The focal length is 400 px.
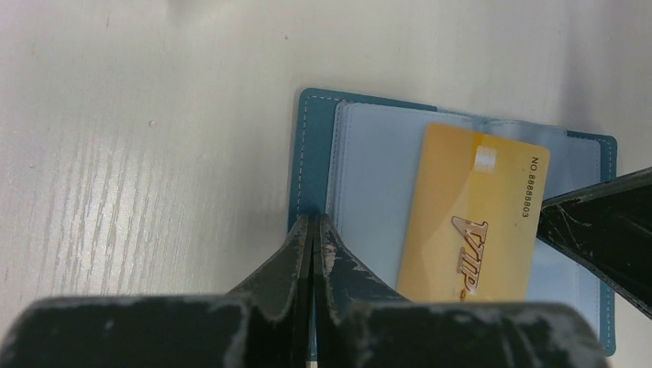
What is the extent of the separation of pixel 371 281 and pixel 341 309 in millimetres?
19

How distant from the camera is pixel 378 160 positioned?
152 mm

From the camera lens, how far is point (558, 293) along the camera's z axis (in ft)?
0.603

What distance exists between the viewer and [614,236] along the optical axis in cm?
14.0

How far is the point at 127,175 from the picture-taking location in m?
0.136

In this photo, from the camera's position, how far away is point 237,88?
0.146 meters

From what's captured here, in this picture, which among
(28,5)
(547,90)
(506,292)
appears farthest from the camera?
(547,90)

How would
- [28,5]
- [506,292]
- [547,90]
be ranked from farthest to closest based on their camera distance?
[547,90], [506,292], [28,5]

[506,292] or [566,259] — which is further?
[566,259]

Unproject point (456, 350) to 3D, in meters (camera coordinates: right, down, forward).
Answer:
(0.010, 0.013, 0.031)

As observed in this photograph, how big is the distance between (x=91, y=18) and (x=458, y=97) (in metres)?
0.145

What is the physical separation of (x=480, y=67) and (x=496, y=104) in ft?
0.060

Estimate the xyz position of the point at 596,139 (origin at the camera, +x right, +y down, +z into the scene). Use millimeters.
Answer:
(128, -21, 188)

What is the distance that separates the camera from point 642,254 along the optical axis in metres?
0.133

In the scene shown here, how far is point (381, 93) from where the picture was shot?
0.162m

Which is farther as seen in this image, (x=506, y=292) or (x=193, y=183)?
(x=506, y=292)

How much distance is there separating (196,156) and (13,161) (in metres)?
0.058

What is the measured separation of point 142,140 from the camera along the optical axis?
137 millimetres

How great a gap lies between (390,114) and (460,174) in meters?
0.037

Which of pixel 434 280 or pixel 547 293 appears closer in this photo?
pixel 434 280

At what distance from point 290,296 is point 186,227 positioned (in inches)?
3.07

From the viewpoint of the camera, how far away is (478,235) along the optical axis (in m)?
0.158

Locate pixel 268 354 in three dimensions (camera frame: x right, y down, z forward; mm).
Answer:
(-7, 19, 45)
